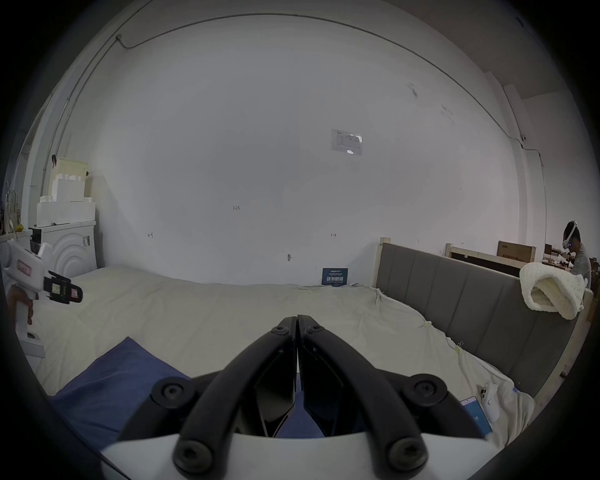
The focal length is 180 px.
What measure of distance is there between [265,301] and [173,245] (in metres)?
0.727

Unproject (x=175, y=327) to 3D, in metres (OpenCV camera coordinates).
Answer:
(-0.452, 0.313, 0.488)

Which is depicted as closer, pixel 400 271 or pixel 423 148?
pixel 400 271

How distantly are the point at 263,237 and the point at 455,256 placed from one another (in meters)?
1.677

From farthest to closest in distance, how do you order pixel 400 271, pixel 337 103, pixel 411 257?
pixel 337 103, pixel 400 271, pixel 411 257

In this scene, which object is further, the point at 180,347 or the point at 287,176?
the point at 287,176

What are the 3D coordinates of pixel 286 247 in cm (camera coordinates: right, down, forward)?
(-8.7, 4.2, 108.0)

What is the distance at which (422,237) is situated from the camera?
3.986 ft

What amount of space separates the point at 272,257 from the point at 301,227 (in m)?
0.255

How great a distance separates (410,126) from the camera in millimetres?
1089

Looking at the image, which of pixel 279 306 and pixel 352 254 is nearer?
pixel 279 306

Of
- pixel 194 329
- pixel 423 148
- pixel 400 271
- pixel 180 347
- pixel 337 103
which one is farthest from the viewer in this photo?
pixel 423 148

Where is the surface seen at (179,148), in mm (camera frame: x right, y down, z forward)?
(-800, -608, 901)

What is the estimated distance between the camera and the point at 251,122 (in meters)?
0.952

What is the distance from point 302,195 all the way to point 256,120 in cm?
58.4

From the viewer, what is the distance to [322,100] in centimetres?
99.0

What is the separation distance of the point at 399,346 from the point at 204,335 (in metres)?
0.659

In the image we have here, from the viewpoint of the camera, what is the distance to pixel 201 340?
1.506 feet

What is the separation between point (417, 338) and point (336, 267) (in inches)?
27.59

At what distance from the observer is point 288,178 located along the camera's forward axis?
103.3 cm

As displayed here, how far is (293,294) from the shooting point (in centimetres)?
91.6

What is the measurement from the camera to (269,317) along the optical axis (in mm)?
672

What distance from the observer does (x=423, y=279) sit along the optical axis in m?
0.661
